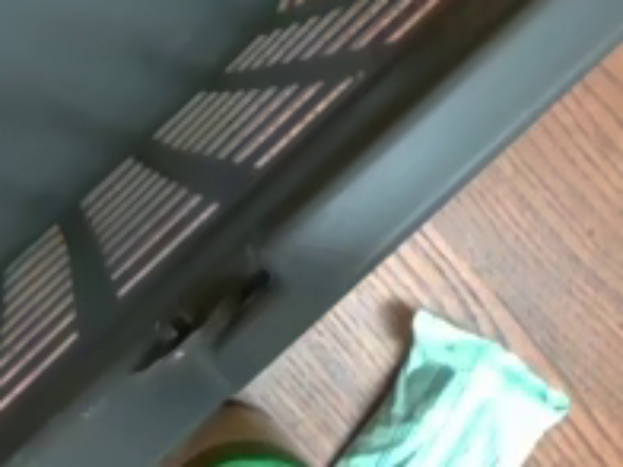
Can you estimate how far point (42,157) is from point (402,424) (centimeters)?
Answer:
Approx. 18.5 cm.
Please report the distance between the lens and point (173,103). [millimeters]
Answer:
Approx. 419 mm.
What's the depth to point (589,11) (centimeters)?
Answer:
Approx. 16.9 cm.
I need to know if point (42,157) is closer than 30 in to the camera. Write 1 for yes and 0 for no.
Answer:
1
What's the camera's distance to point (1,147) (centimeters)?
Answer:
Approx. 41.2 cm.
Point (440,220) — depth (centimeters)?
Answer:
Approx. 45.8 cm.
